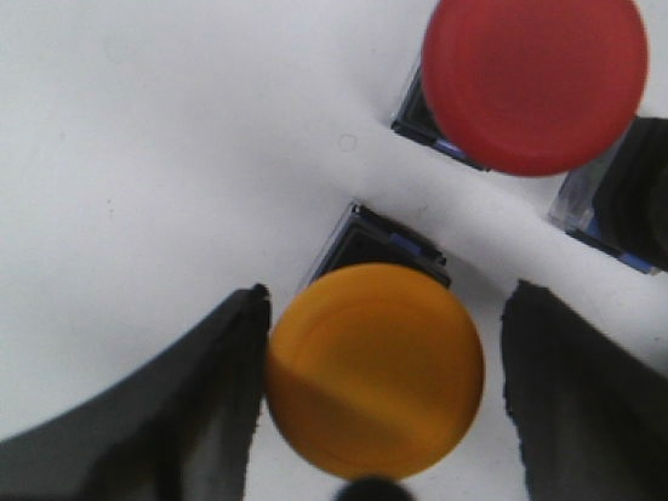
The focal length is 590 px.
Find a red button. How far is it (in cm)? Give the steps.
Location: (535, 64)
Edge pixels: (422, 60), (646, 60)
Apparent span = 646 - 422 = 224 px
Physical span: about 3.8 cm
Distance = focal length * physical span / apparent span = 590 * 3.8 / 224 = 10.0 cm
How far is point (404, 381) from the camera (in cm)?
10.2
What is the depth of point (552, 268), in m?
0.181
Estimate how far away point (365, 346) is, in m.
0.101
